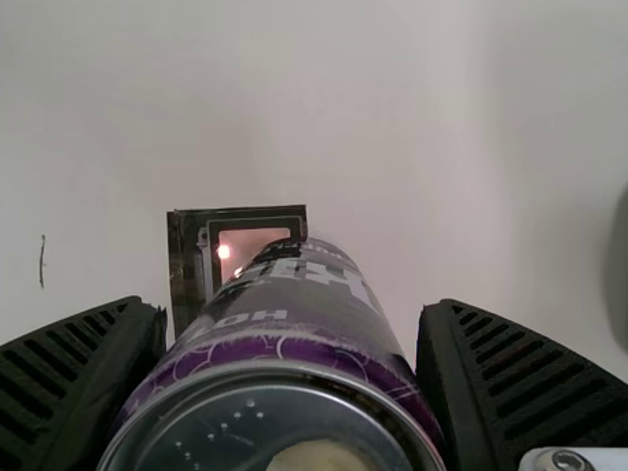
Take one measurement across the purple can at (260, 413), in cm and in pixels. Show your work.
Physical span ≈ 5.0 cm
Endpoints: (120, 413), (430, 413)
Span in pixels = 430 - 120 = 310 px
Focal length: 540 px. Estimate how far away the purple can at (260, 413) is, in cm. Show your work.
Depth = focal length · physical span / span in pixels = 540 · 5.0 / 310 = 8.7 cm
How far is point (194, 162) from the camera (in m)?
0.224
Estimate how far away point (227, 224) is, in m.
0.227
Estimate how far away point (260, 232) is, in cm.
22.7
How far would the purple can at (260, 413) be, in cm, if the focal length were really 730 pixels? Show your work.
Depth = focal length · physical span / span in pixels = 730 · 5.0 / 310 = 11.8 cm
